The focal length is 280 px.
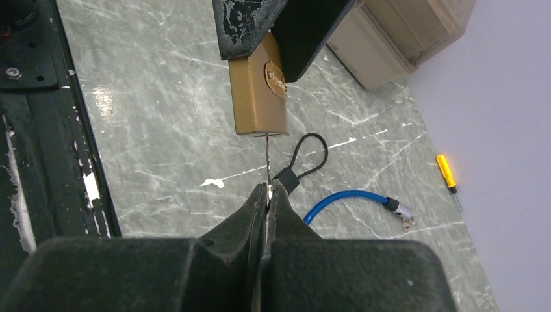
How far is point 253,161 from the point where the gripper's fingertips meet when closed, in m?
0.28

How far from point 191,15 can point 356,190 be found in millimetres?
410

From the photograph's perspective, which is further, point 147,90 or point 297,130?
point 297,130

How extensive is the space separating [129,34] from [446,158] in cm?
72.0

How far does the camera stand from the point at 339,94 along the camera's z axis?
577mm

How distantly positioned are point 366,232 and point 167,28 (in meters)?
0.47

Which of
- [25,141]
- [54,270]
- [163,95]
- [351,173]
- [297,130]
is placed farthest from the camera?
[351,173]

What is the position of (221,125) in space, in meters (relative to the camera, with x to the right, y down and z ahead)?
(-0.087, -0.044, 0.417)

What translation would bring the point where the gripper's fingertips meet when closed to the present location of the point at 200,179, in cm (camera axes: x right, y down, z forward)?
(-10.1, 1.5, 22.8)

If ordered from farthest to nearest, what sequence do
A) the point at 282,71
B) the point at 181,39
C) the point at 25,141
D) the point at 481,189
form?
1. the point at 481,189
2. the point at 181,39
3. the point at 25,141
4. the point at 282,71

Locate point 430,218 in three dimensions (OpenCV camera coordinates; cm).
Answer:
(33.6, 14.3, 62.8)

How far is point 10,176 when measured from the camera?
273 mm

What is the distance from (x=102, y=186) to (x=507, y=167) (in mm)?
749

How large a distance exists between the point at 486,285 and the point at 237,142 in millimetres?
698

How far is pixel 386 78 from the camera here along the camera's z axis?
1.865 ft

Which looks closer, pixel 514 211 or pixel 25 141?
pixel 25 141

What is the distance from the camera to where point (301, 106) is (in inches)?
20.11

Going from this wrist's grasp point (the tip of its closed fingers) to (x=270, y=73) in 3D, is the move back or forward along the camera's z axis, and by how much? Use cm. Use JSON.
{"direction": "back", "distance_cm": 1.9}

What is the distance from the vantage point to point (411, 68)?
1.731 feet

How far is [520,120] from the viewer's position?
57.0 centimetres

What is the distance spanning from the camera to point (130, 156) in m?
0.34

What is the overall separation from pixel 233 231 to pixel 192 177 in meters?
0.31

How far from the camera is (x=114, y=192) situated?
320 millimetres

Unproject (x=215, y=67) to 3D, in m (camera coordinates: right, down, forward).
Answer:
(-0.101, -0.136, 0.437)

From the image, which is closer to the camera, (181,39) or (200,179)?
(200,179)

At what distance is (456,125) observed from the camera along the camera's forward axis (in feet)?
2.19

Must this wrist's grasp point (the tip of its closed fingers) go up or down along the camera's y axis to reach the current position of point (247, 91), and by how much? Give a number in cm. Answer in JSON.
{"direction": "up", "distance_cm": 4.3}
